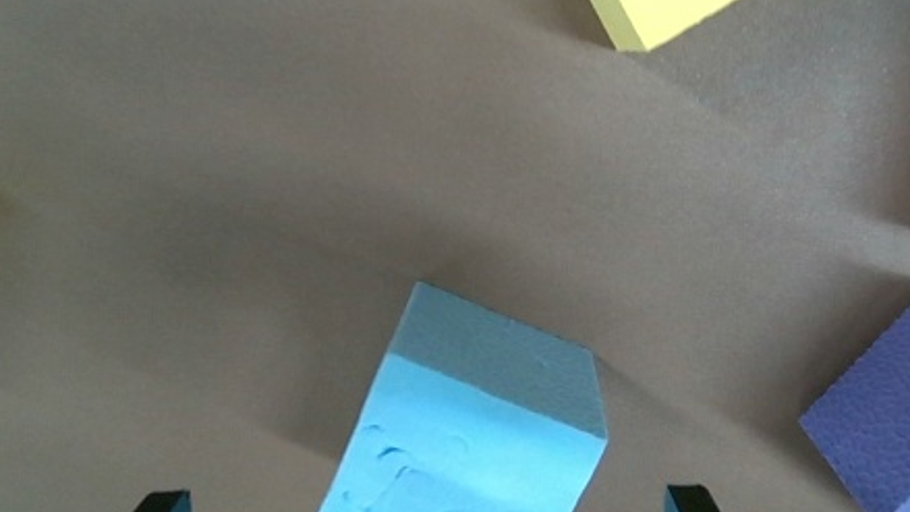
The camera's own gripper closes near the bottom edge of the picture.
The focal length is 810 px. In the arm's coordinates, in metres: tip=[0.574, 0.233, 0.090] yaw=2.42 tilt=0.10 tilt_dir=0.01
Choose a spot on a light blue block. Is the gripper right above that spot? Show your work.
Light blue block: at (479, 436)
Spot straight below the gripper: (446, 426)
Gap right in the picture ≈ 0.009 m
Gap up in the picture ≈ -0.003 m
Picture right, in the arm's axes = (cos(yaw), sin(yaw)) = (cos(2.42), sin(2.42)) = (-0.751, 0.661)
Picture up, in the arm's axes = (-sin(yaw), cos(yaw)) = (-0.661, -0.751)
Move = gap right * picture right + gap up * picture up = 0.009 * (-0.751, 0.661) + (-0.003) * (-0.661, -0.751) = (-0.005, 0.008) m
Target = tip + move = (0.574, 0.233) + (-0.005, 0.008) = (0.569, 0.241) m
Distance to move = sqrt((-0.005)^2 + 0.008^2) = 0.009 m
Lined up (within 0.02 m)? 0.009 < 0.02, so yes
